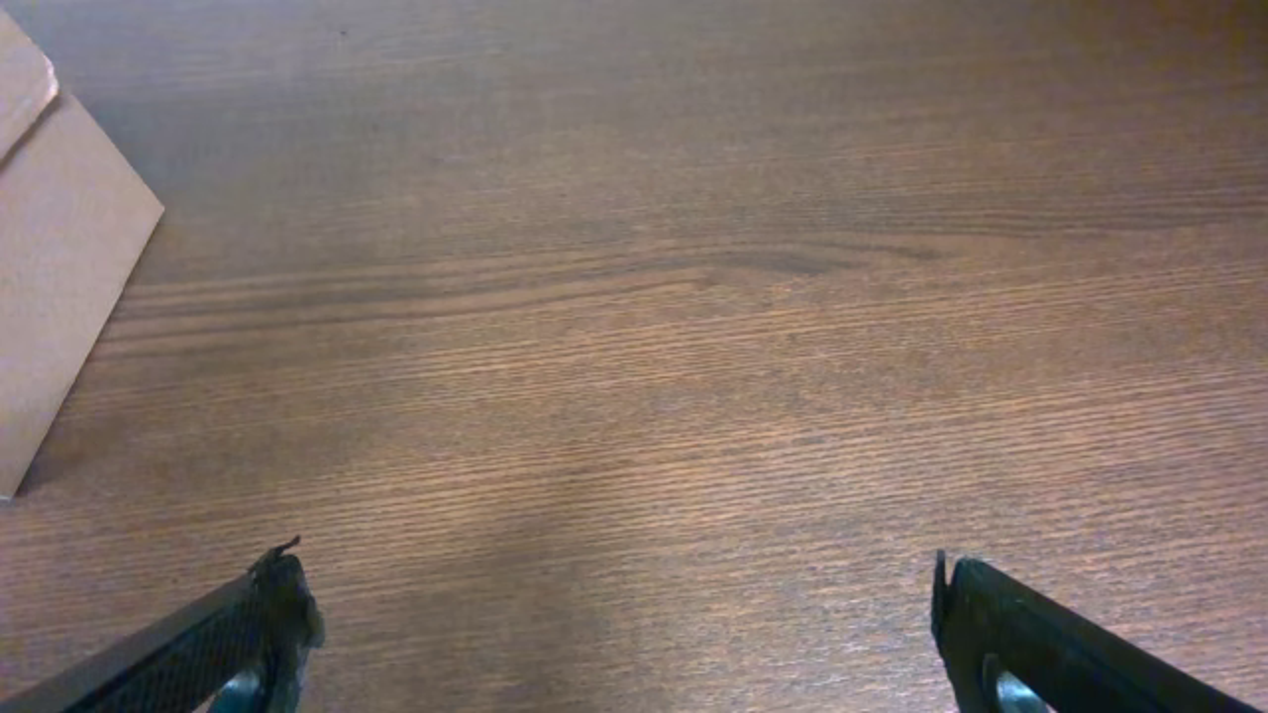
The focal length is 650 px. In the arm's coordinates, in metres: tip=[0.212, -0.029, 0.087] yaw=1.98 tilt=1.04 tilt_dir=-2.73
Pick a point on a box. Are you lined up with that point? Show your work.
Box: at (82, 210)
Going straight down, the gripper lands at: (626, 685)
Offset right in the picture ≈ -0.201 m
Offset up in the picture ≈ 0.149 m
Picture right, in the arm's axes = (cos(yaw), sin(yaw)) = (cos(1.98), sin(1.98)) = (-0.398, 0.917)
Picture up, in the arm's axes = (-sin(yaw), cos(yaw)) = (-0.917, -0.398)
Move = offset right × picture right + offset up × picture up = -0.201 × (-0.398, 0.917) + 0.149 × (-0.917, -0.398) = (-0.057, -0.244) m
Goal = tip + move = (0.212, -0.029) + (-0.057, -0.244) = (0.155, -0.273) m
Length of the move = √((-0.057)² + (-0.244)²) = 0.251 m
Lined up (within 0.02 m)? 0.251 ≥ 0.02, so no
